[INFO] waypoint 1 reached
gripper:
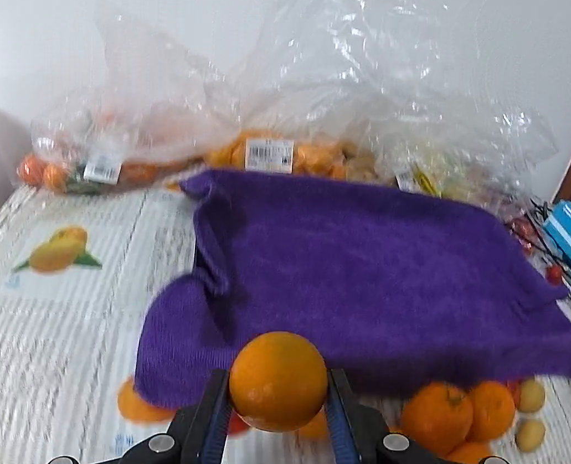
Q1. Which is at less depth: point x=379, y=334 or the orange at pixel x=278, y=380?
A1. The orange at pixel x=278, y=380.

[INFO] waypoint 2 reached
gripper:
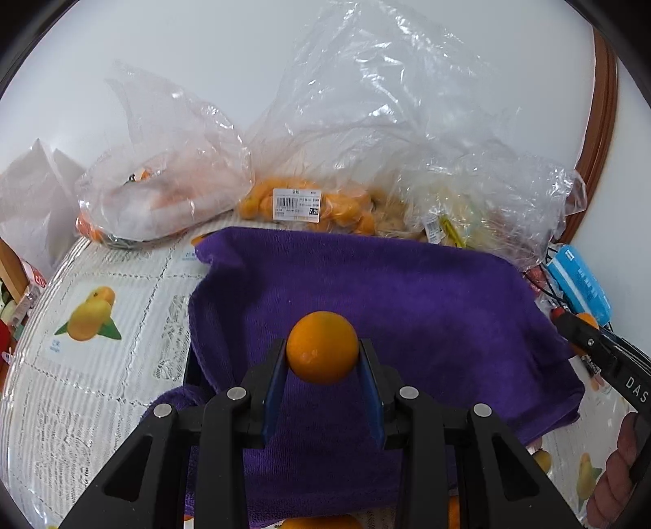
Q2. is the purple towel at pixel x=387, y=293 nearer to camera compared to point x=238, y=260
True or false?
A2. False.

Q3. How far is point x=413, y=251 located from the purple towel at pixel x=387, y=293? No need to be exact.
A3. 5 cm.

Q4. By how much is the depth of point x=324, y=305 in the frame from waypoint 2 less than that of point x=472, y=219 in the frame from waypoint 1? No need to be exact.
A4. 16 cm.

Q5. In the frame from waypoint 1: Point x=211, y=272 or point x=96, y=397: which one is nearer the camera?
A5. Point x=96, y=397.

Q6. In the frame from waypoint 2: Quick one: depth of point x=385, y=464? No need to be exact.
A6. 12 cm.

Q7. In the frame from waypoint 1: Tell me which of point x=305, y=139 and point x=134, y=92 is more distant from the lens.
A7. Point x=305, y=139.

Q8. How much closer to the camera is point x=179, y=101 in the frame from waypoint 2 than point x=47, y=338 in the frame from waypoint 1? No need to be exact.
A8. 6 cm.

